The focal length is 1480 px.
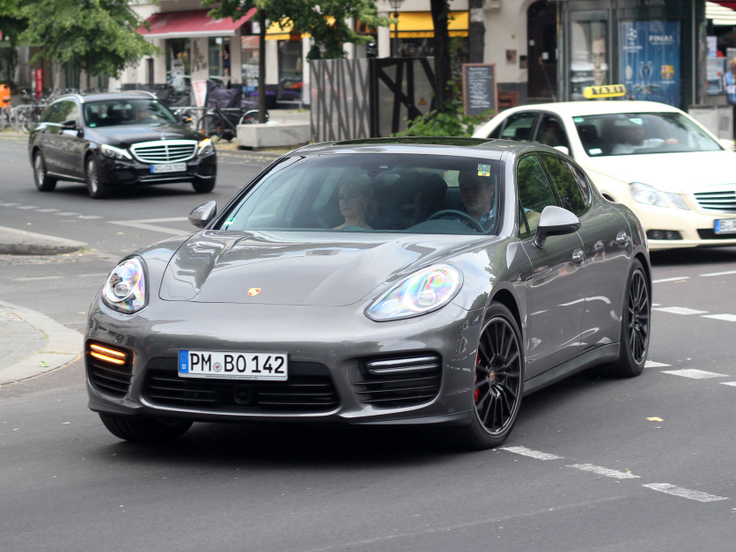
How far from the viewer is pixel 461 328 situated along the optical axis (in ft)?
20.5

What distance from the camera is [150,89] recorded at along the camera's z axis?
178 ft

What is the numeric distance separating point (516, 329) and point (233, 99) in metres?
34.3

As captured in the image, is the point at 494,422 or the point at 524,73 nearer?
the point at 494,422

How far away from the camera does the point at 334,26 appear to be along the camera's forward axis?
1458 inches

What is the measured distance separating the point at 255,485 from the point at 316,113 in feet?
95.3

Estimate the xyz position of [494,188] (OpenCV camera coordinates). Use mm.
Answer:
(623, -430, 7282)

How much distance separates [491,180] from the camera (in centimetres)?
732

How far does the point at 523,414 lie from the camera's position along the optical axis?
24.7 feet

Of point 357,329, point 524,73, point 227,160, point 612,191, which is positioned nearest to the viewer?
point 357,329

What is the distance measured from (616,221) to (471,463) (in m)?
2.67

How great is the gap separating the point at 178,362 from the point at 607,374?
3356mm

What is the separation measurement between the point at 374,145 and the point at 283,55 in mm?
50699

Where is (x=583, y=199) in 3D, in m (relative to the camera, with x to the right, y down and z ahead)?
(1.23, -0.44, 8.43)

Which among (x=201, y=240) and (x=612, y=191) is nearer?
(x=201, y=240)

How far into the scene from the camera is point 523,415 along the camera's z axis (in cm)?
749

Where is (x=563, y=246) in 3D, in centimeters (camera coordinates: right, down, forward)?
(100, -15, 755)

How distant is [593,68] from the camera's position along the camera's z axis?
1010 inches

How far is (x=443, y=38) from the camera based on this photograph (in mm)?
29051

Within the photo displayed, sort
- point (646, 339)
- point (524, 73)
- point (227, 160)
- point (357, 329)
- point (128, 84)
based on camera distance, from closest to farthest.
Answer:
point (357, 329), point (646, 339), point (227, 160), point (524, 73), point (128, 84)

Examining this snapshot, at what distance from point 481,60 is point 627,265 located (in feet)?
77.2

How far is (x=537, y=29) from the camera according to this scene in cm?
4832

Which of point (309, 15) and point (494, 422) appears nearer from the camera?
point (494, 422)
